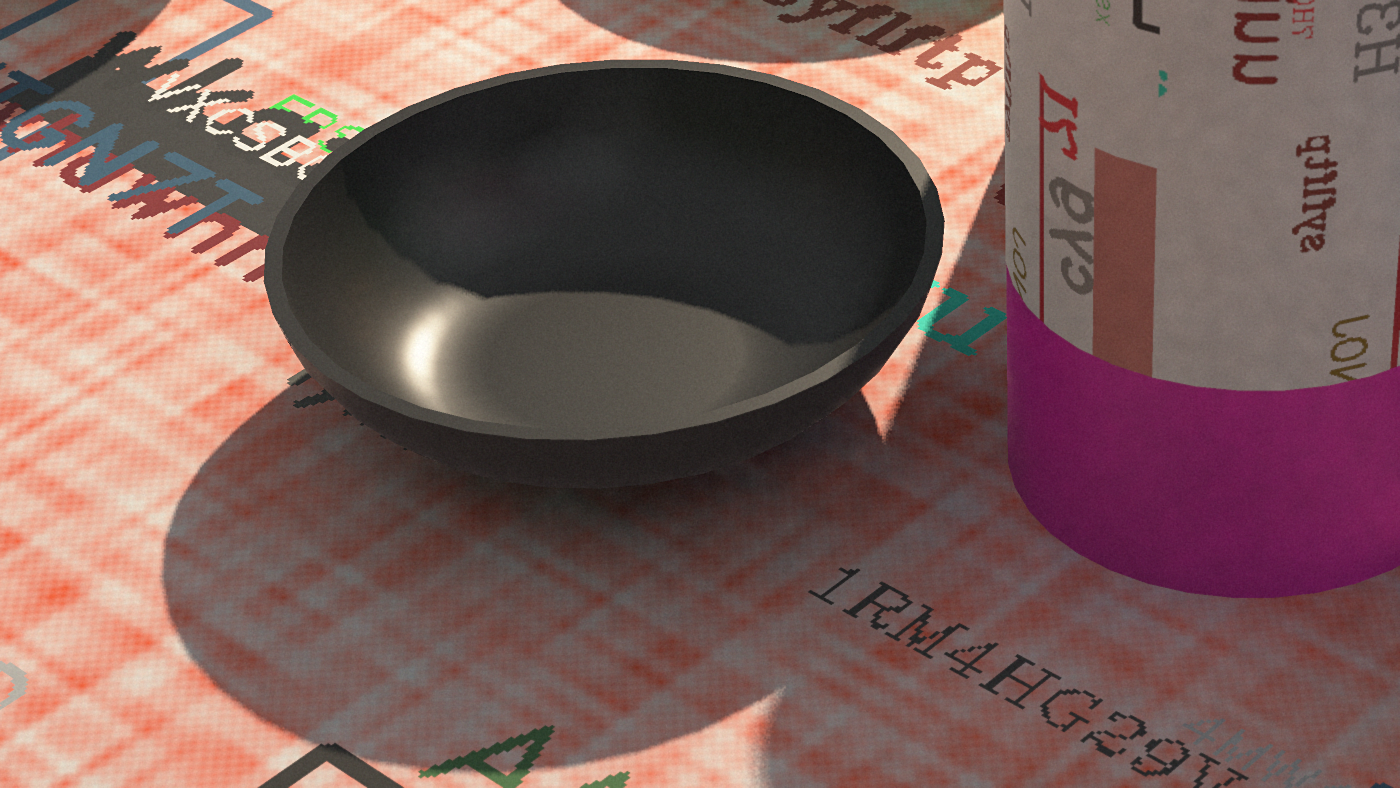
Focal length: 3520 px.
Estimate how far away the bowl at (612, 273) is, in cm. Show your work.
True size ~ 11.1 cm
Opposite edges: (264, 273), (935, 273)
Apparent size = 935 - 264 = 671 px
Distance from the camera = focal length * true size / apparent size = 3520 * 11.1 / 671 = 58.2 cm
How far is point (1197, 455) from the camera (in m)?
0.532
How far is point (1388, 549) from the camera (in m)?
0.547
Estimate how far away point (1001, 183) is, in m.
0.645
